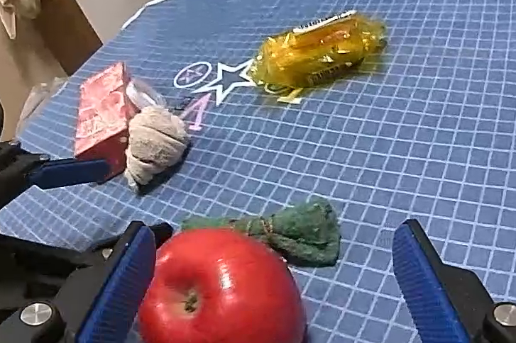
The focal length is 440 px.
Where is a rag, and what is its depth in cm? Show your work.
Location: (158, 134)
Edge pixels: (126, 160), (182, 120)
Size in pixels = √((182 − 126)² + (160 − 120)²) = 69 px
Actual size ≈ 5.4 cm
Distance = focal length × actual size ÷ size in pixels = 440 × 5.4 ÷ 69 = 34.4 cm
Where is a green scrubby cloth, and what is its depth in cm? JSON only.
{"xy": [304, 233], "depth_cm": 22.6}
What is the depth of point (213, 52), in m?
0.452
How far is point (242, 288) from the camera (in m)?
0.160
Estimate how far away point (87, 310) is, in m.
0.077
